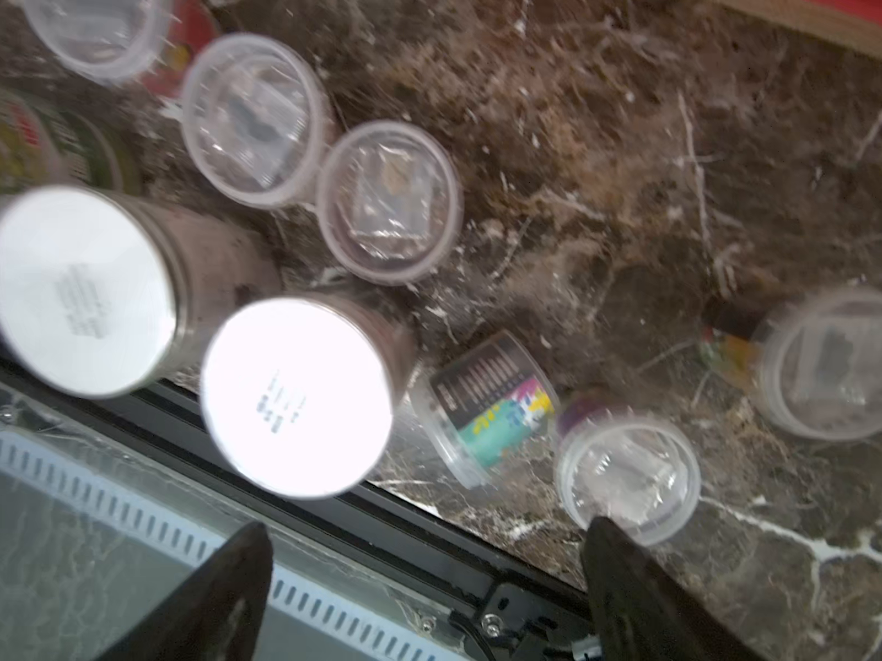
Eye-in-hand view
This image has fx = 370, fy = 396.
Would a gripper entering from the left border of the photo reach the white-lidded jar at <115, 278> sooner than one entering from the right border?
yes
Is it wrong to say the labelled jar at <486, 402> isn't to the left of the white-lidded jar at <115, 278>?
no
